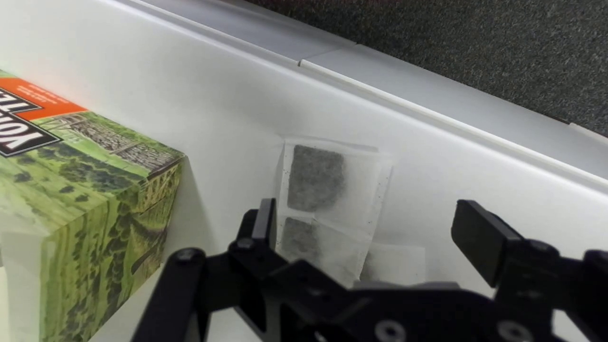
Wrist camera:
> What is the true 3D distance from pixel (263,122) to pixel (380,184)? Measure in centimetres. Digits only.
9
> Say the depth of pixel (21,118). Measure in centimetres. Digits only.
24
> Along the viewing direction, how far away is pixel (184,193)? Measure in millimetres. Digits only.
290
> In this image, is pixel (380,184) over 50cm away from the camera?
no
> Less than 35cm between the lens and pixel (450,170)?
yes
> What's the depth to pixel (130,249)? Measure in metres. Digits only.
0.25
